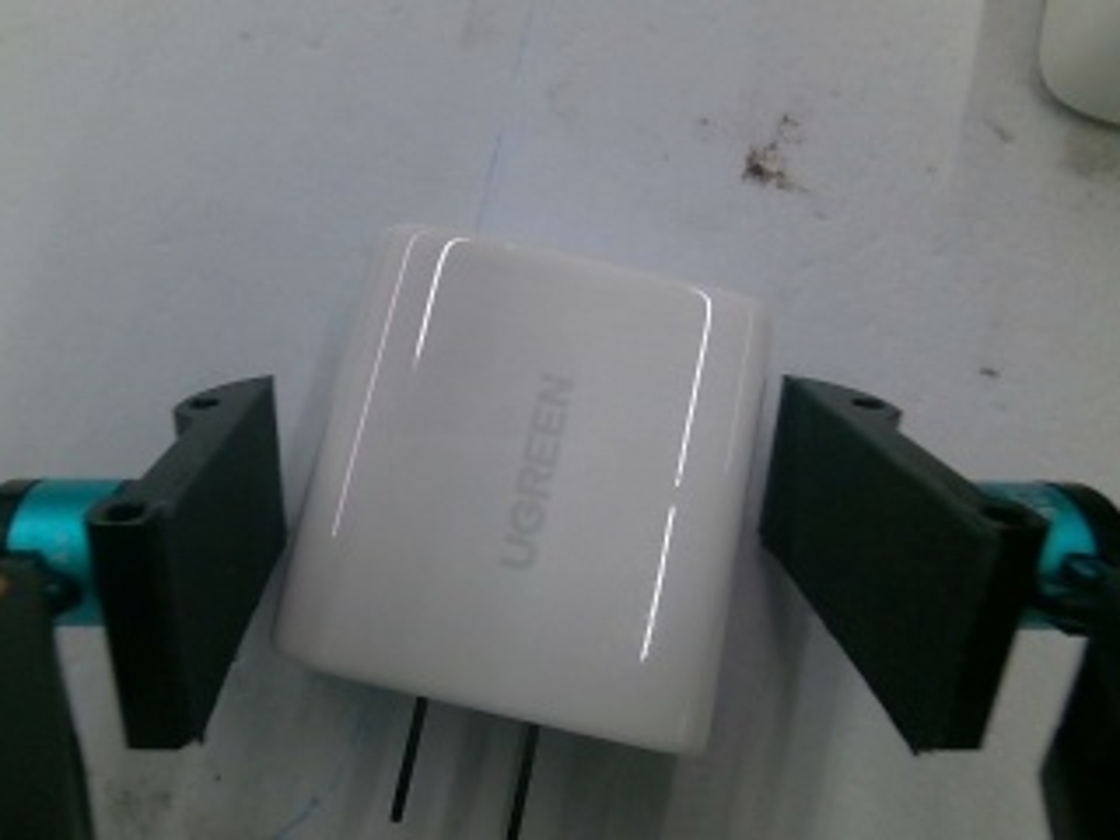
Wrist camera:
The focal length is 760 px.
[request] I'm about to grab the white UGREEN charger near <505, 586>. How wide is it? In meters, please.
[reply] 0.044
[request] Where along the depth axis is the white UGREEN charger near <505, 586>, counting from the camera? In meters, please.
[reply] 0.076
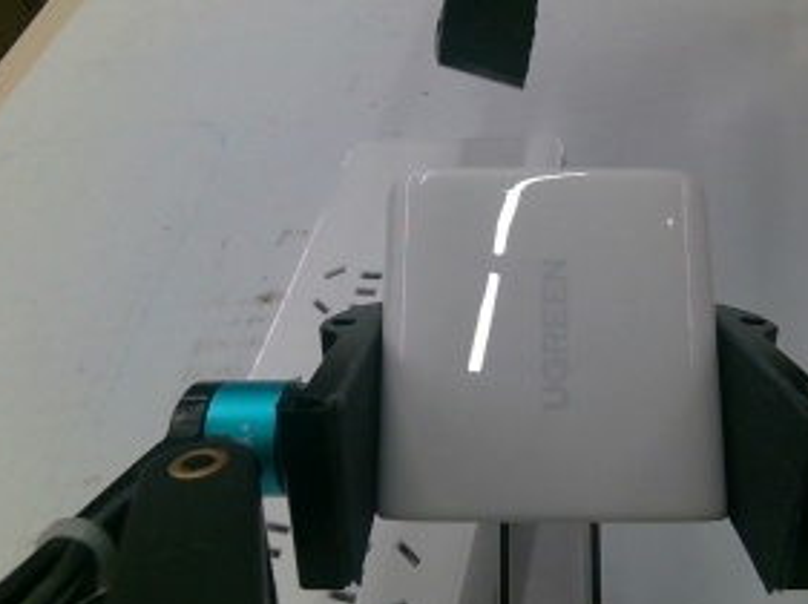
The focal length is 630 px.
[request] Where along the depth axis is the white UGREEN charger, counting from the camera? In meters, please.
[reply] 0.092
